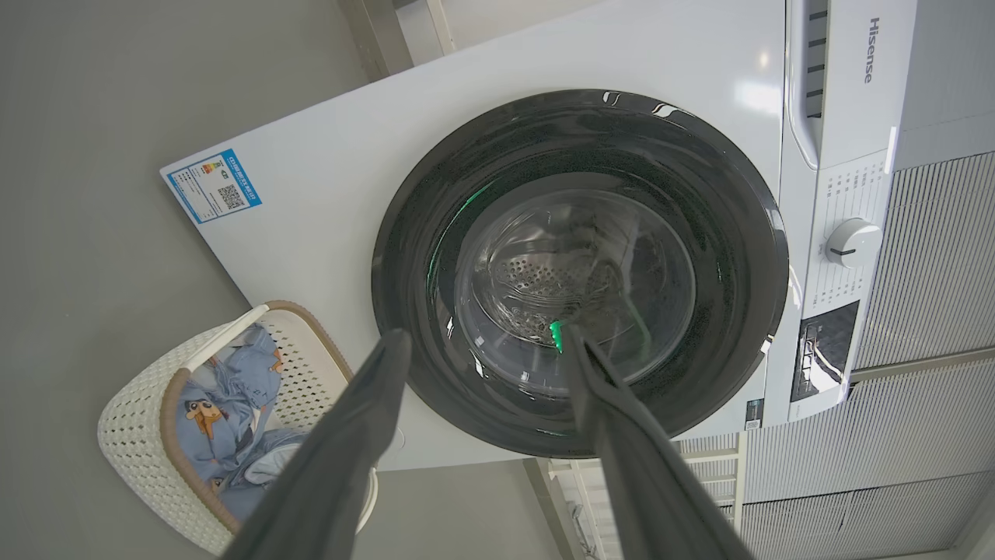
Edge to edge, the blue sticker at (212,183) spans 6.5 centimeters.
The image puts the handle at (253,313) at a depth of 40.5 centimeters.
